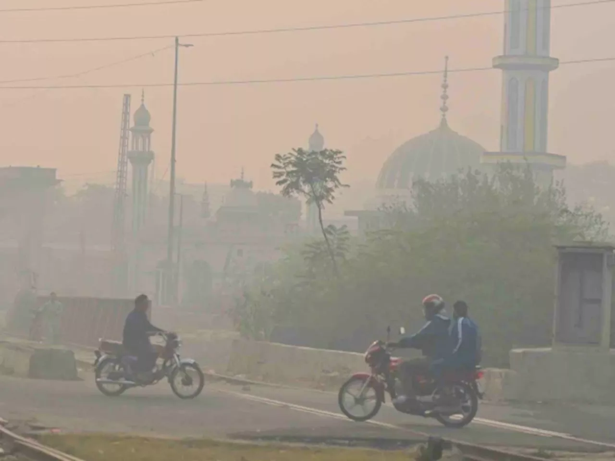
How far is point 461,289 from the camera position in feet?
101

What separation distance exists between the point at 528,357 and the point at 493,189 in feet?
91.8

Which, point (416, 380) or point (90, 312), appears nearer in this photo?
point (416, 380)

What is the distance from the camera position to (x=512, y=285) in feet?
98.2

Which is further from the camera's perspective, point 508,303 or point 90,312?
point 90,312

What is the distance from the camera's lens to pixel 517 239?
3200 centimetres

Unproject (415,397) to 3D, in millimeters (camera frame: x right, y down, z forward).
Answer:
(1232, 1899, 17281)

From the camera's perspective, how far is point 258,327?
35969 mm

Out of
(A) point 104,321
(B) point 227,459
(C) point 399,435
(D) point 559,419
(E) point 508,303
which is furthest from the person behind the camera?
(A) point 104,321

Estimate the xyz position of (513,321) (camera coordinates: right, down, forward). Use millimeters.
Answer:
(3972, 1743, 29250)

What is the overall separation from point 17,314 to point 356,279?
31.4 meters

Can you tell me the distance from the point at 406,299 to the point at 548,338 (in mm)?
3874

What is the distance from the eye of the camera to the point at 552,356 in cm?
2112

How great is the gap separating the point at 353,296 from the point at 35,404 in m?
13.9

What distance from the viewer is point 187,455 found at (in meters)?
12.9

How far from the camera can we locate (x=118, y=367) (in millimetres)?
21281

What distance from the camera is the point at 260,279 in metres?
69.6

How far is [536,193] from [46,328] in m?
16.4

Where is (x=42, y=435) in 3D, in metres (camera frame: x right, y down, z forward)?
(-2.58, 1.99, 14.78)

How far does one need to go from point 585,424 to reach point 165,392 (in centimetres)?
724

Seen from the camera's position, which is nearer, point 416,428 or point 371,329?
point 416,428

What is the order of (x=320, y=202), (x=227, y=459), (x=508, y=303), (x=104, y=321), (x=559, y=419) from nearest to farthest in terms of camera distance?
(x=227, y=459)
(x=559, y=419)
(x=508, y=303)
(x=320, y=202)
(x=104, y=321)

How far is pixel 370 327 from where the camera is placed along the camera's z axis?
32.0m
